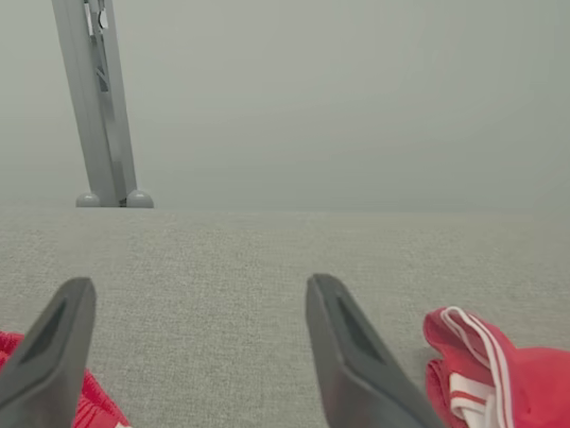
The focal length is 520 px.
Point (494, 377) has a depth from the camera of 23.1cm.
Depth-wise, of point (40, 238) and point (64, 160), the nearer is point (40, 238).
The range from the camera to point (104, 167) is 72.1cm.
Measured from the camera, the farther of point (488, 239) and point (210, 38) is point (210, 38).
The photo places point (564, 157) at a depth of 69.5cm.
